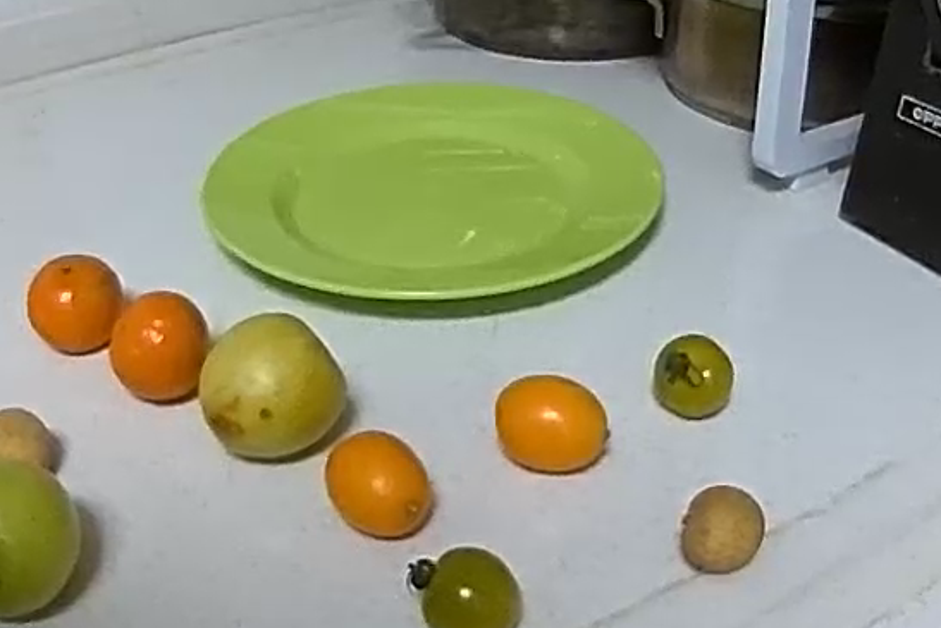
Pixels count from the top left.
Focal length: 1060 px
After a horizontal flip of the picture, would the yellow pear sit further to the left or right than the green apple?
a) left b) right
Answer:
a) left
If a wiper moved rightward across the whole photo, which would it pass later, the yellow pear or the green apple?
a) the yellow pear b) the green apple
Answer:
a) the yellow pear
